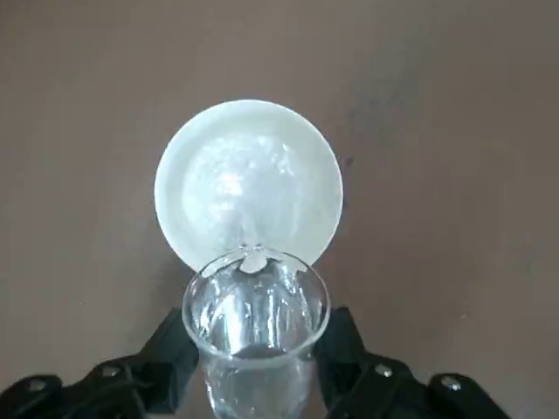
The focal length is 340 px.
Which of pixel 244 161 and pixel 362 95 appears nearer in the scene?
pixel 244 161

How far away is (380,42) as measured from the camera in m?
0.271

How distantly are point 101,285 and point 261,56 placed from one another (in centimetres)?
20.7

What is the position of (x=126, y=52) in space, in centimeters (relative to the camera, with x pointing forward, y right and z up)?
(24.1, -11.2, 11.5)

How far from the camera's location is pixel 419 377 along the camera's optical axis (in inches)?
11.28

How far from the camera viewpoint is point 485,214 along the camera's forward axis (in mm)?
292

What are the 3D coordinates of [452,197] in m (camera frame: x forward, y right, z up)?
(0.286, 0.145, 0.013)

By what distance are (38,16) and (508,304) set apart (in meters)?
0.434

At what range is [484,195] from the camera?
29.1 centimetres

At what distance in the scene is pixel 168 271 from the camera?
25.1cm

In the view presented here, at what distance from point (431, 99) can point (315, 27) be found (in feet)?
0.368

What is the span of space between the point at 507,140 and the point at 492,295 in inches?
5.38

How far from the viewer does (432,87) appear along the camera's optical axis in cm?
28.0

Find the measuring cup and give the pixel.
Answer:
[258, 388]

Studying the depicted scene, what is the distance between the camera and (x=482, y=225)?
0.957 ft

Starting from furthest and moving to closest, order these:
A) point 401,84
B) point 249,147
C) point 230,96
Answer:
point 401,84 > point 230,96 > point 249,147

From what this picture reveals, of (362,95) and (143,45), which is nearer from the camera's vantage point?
(143,45)

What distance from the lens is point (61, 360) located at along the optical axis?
24.1cm

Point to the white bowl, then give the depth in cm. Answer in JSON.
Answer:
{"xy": [249, 175], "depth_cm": 23.7}
